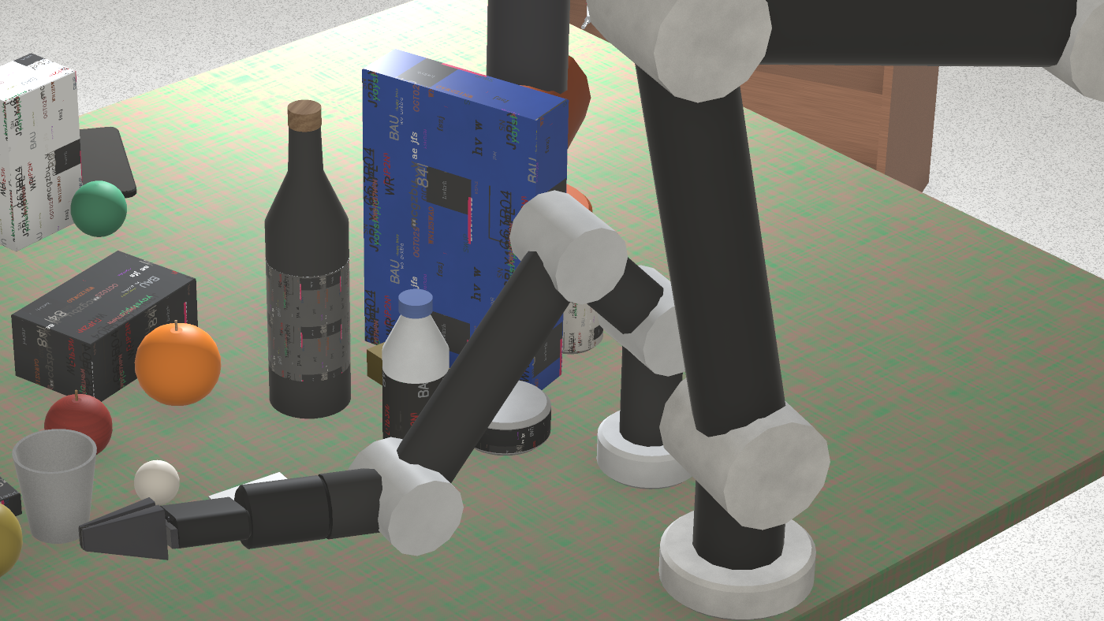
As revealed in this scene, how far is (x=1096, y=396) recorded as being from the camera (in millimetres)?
3027

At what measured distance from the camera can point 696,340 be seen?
101.89 inches

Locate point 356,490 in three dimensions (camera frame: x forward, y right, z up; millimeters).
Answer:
(2664, -162, -149)

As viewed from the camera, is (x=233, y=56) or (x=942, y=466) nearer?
(x=942, y=466)

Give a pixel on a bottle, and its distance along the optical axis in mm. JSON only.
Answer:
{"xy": [307, 280], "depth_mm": 2892}

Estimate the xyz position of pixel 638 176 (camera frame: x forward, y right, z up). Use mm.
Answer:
(3398, 91, 141)

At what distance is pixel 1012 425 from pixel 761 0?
714mm

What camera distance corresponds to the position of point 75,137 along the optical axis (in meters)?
3.24

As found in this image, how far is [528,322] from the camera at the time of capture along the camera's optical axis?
2.71m

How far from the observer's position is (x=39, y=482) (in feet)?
8.98

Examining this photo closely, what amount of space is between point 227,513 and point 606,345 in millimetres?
581

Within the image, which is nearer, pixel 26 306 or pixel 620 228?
pixel 26 306

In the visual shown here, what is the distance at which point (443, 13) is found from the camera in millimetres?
3746

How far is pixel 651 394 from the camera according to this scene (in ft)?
9.32

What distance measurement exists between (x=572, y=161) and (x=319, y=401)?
577 mm

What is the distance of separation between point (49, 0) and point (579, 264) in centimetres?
280.9

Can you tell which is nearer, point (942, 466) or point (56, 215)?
point (942, 466)

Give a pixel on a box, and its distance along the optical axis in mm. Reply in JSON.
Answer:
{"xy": [98, 325], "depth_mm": 2972}

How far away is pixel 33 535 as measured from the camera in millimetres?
2787
